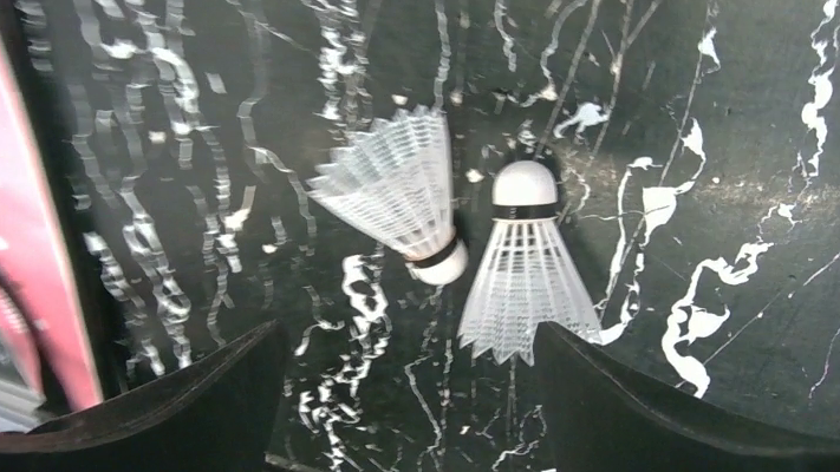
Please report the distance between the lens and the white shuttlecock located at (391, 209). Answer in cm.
Estimated at 21.2cm.
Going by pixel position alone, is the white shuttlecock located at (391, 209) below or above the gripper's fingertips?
In the picture, the white shuttlecock located at (391, 209) is above the gripper's fingertips.
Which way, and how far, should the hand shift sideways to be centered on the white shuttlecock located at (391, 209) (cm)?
That's 0.9cm to the left.
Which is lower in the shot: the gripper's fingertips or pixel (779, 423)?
In the shot, pixel (779, 423) appears lower than the gripper's fingertips.
